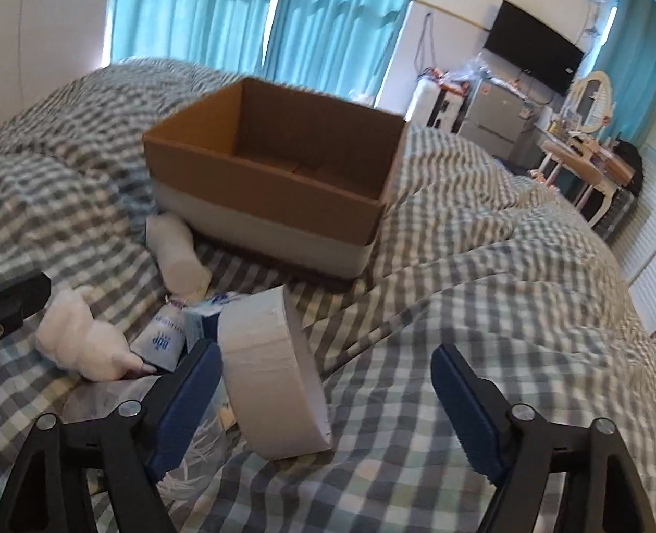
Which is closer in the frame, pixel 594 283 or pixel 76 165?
pixel 76 165

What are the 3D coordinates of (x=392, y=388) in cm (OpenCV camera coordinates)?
(3.7, 7.0, 17.1)

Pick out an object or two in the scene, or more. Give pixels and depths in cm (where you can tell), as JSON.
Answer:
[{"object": "bed", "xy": [458, 283]}, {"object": "tape roll", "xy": [276, 373], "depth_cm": 12.0}, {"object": "box", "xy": [276, 169]}]

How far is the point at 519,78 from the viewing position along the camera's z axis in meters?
1.712

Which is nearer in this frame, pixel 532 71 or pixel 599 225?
pixel 532 71

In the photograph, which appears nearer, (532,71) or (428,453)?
(428,453)

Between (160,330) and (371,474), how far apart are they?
0.521ft

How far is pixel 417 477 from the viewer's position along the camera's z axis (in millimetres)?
109

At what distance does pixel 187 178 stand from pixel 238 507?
0.241 metres

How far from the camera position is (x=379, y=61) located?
202.1 cm

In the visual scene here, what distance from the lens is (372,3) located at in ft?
5.614

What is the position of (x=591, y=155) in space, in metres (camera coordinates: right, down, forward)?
(1.979, -0.815, 1.691)

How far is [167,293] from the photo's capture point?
0.227m

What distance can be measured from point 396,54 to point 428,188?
79.96 inches

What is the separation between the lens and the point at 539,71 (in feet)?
5.251

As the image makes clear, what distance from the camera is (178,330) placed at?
202mm

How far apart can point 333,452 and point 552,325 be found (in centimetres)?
19.9

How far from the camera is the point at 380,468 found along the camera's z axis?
117 mm
